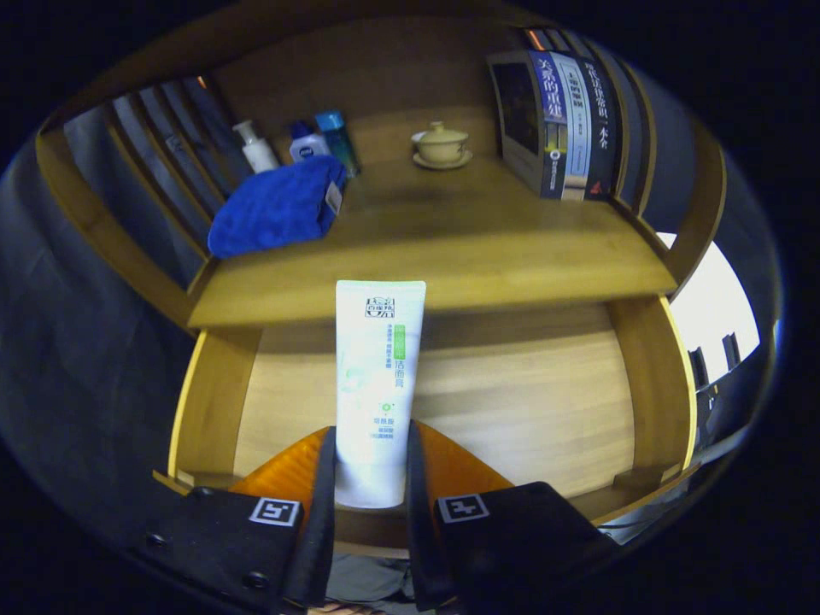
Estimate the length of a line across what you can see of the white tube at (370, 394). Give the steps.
True span ~ 3.5 cm
Opposite edges: (336, 394), (414, 395)
Apparent span = sqrt((414 - 336)**2 + (395 - 394)**2) = 78 px
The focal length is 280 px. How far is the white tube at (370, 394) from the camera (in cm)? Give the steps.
Depth = focal length * true span / apparent span = 280 * 3.5 / 78 = 12.6 cm
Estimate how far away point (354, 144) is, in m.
0.41
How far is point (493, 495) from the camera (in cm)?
6.0
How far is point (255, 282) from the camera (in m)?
0.31
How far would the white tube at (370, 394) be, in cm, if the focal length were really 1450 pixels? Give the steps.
Depth = focal length * true span / apparent span = 1450 * 3.5 / 78 = 65.1 cm
